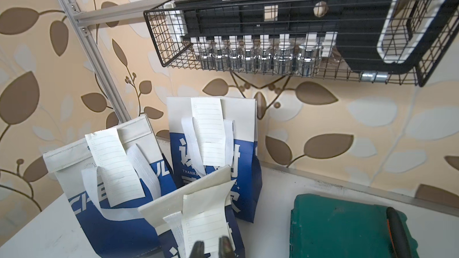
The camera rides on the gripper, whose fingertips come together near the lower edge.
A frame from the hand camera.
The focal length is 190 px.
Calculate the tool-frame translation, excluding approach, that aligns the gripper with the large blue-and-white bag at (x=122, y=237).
Go 7.0 inches to the left and 10.2 inches down.
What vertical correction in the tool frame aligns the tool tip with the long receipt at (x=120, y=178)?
The up/down move of the end effector in its own frame that lines it up with the long receipt at (x=120, y=178) is 5.8 inches down.
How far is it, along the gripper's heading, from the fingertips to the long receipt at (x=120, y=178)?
About 9.9 inches, forward only.
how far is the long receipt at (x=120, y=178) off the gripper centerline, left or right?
That's 6.9 inches to the left.
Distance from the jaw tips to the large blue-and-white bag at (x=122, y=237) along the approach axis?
8.4 inches or so.
